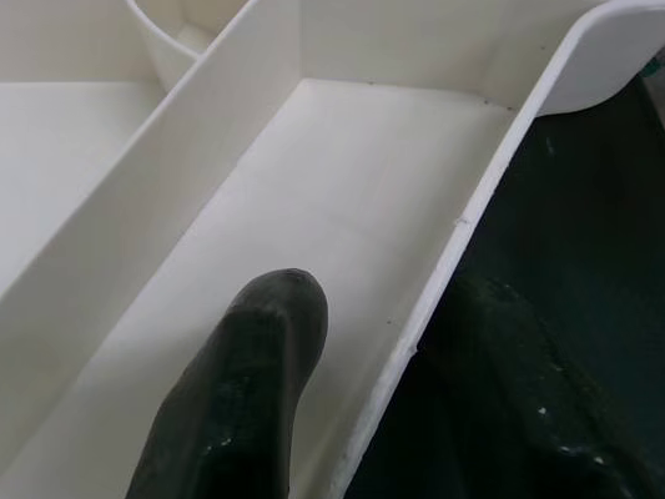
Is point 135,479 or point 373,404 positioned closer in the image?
point 135,479

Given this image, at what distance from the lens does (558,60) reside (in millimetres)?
102

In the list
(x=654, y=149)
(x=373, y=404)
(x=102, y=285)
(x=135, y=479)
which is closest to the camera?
(x=135, y=479)

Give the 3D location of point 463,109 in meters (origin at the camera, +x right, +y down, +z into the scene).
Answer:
(0.038, -0.041, 0.149)

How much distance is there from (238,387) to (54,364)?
75mm

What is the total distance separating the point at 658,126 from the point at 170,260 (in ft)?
0.518

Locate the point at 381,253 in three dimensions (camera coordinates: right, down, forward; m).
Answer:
(0.012, 0.001, 0.130)

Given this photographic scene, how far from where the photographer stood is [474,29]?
0.136 metres

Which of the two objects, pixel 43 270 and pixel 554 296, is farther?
pixel 554 296

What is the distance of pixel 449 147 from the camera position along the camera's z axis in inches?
5.64

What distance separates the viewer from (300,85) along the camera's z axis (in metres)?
0.163

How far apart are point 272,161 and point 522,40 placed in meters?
0.074

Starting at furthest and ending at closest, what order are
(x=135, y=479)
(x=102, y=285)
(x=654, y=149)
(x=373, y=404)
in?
(x=654, y=149) → (x=102, y=285) → (x=373, y=404) → (x=135, y=479)

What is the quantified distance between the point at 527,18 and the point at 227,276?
100 millimetres

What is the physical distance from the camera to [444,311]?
80 mm

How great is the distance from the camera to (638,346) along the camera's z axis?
5.25 inches

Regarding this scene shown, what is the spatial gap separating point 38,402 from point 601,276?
0.148m

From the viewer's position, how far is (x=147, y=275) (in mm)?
133

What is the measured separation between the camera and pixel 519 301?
74mm

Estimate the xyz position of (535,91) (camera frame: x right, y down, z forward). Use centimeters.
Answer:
(3.9, -3.0, 9.8)

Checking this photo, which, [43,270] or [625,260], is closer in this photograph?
[43,270]

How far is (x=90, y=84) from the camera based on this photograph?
0.174 m

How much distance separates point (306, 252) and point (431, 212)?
0.034 metres
